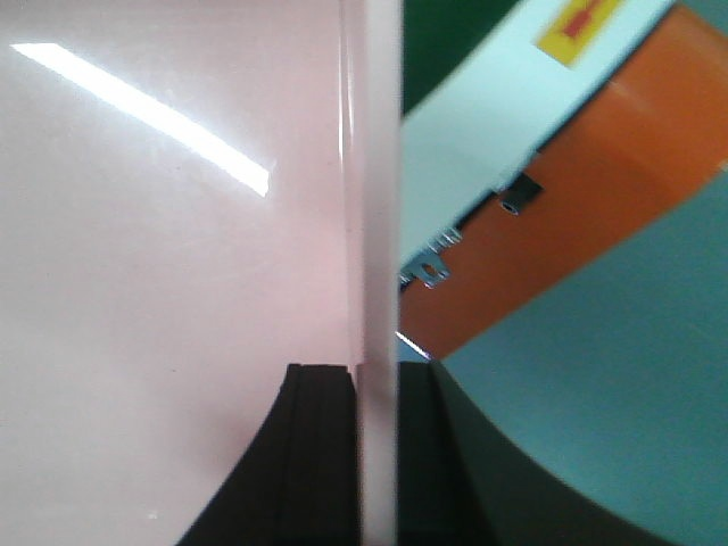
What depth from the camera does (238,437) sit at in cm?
19.3

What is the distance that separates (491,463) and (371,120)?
0.06 metres

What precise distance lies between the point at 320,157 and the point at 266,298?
50 millimetres

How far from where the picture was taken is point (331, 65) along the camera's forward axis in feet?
0.58

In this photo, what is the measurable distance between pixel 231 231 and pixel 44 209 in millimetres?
56

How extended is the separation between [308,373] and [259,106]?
0.10 meters

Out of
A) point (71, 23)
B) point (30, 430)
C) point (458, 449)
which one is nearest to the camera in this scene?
point (458, 449)

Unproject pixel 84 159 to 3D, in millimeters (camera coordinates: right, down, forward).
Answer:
(-83, -29, 172)

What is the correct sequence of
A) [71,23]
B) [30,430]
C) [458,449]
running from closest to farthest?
1. [458,449]
2. [71,23]
3. [30,430]

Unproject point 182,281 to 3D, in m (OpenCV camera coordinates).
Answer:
(-0.058, 0.009, 0.185)

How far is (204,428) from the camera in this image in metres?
0.19

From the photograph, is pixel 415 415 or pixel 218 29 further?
pixel 218 29

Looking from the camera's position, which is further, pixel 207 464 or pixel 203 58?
pixel 207 464

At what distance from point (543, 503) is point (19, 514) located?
0.619 ft

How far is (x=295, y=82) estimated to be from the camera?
177 millimetres

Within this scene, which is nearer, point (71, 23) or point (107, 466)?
point (71, 23)

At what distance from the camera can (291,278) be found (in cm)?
18.6

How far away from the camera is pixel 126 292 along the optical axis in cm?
18.4

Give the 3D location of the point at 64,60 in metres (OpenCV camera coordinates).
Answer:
(-0.086, -0.057, 0.166)

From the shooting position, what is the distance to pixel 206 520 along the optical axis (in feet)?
0.23

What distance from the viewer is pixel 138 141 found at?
0.17 meters

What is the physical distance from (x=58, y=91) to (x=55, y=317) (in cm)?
7.1

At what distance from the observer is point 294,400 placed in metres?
0.10
